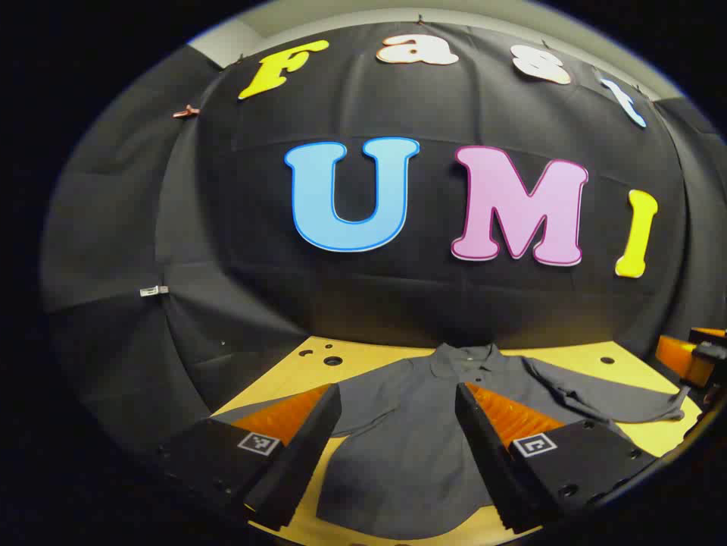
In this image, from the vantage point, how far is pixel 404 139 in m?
0.479

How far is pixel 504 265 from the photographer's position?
1.711 ft

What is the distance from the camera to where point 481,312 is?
1.944 feet

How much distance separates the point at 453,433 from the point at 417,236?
486 millimetres

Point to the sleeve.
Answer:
[597, 398]

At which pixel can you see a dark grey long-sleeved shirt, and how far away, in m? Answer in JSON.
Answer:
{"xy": [408, 425], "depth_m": 0.367}

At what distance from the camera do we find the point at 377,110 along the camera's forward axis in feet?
1.534

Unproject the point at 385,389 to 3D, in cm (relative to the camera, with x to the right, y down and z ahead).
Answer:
(4.2, 29.8, 48.9)

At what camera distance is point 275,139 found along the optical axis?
21.46 inches

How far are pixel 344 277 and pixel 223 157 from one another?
0.591m

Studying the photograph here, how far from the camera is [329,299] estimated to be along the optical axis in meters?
0.688

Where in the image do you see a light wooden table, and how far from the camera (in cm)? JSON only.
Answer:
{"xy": [582, 356], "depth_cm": 45.0}

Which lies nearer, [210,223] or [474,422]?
[474,422]

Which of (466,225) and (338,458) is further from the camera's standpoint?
(466,225)

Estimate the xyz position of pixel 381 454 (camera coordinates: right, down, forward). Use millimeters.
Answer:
(13, 332, 288)

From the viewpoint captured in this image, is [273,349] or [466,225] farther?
[273,349]

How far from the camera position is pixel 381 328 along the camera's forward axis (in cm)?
69.0

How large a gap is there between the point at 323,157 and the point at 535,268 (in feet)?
2.026

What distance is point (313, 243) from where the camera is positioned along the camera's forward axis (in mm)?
618

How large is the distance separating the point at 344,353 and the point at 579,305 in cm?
73.4
